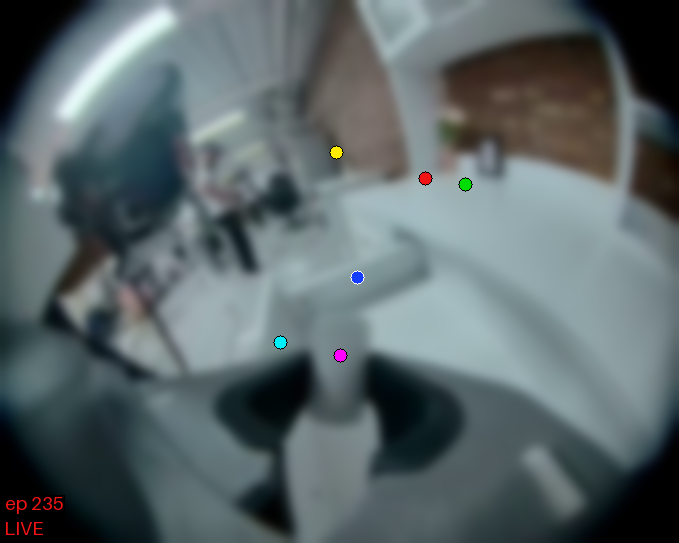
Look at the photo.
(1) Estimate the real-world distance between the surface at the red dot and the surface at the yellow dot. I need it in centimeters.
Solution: They're about 237.0 centimeters apart.
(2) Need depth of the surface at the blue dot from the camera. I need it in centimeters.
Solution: 28.2 centimeters or so.
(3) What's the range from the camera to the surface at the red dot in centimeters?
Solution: The depth is 54.0 centimeters.
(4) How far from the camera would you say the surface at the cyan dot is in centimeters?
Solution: Its depth is about 20.2 centimeters.
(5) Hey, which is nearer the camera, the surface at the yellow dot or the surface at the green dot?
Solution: It looks like the surface at the green dot is nearer.
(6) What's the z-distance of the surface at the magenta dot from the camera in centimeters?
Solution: The surface at the magenta dot sits about 9.8 centimeters away.
